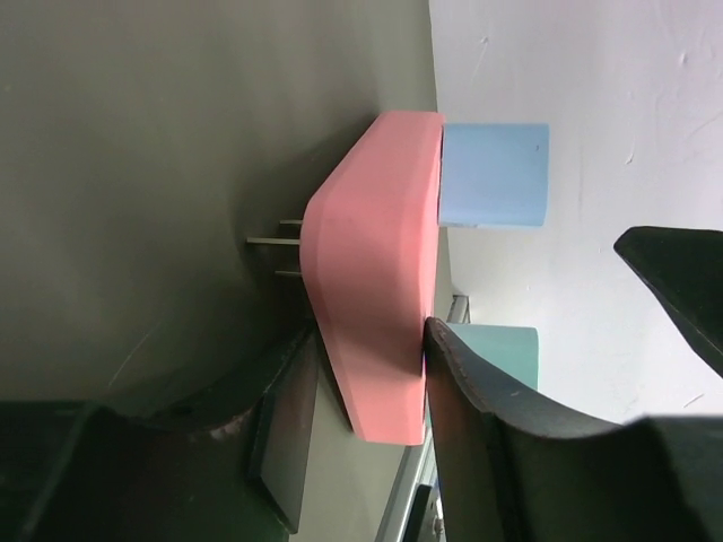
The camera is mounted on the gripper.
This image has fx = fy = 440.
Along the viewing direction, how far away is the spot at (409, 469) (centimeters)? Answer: 30.5 cm
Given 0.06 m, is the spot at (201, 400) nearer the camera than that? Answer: no
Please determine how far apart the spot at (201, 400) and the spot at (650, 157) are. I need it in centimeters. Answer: 38.6 cm
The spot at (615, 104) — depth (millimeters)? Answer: 335 mm
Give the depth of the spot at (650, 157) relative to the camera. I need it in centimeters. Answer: 34.7 cm
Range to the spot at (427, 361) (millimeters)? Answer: 123 mm
